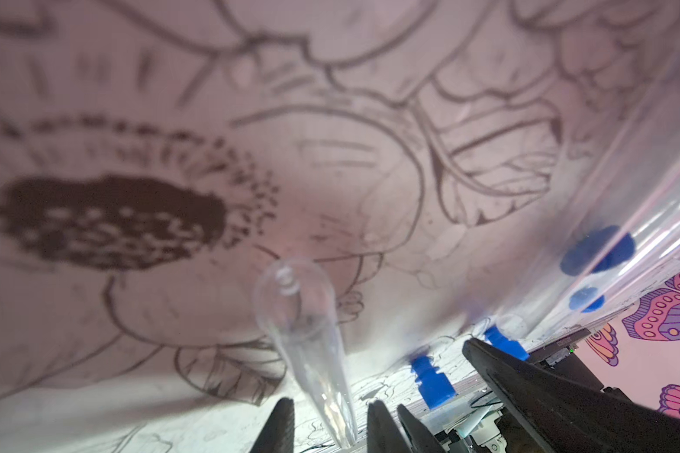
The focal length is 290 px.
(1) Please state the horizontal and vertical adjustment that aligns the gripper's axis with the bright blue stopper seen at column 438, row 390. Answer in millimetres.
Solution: Right by 50 mm / down by 30 mm.
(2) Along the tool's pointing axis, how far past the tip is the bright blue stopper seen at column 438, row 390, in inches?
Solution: Roughly 1.3 in.
